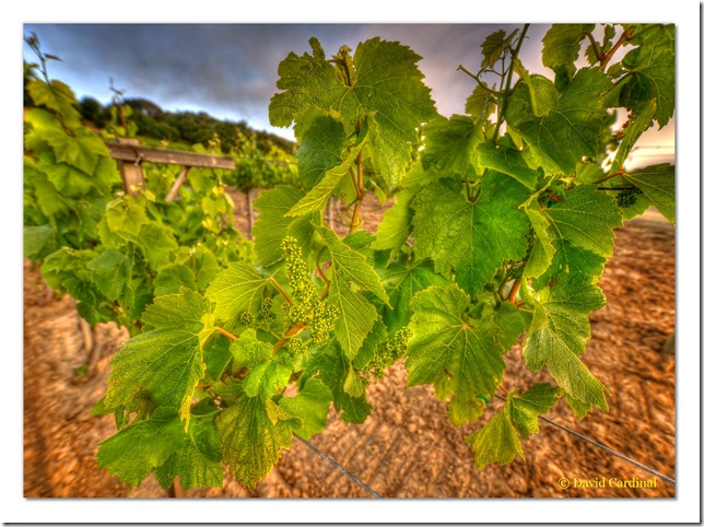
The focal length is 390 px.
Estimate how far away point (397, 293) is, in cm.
45.9
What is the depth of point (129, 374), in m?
0.406
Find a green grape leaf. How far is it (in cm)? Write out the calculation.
Location: (359, 98)
Edges: (280, 74), (433, 116)
Span in the image = sqrt((433 - 280)^2 + (116 - 74)^2) = 159 px
True span ≈ 14.9 cm
Depth = focal length * true span / span in the image = 390 * 14.9 / 159 = 36.5 cm
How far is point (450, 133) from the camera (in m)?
0.392
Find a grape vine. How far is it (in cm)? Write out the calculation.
Location: (362, 287)
Edges: (113, 361), (672, 112)
Span in the image = sqrt((672 - 113)^2 + (361 - 112)^2) = 612 px
True span ≈ 66.1 cm
Depth = focal length * true span / span in the image = 390 * 66.1 / 612 = 42.1 cm
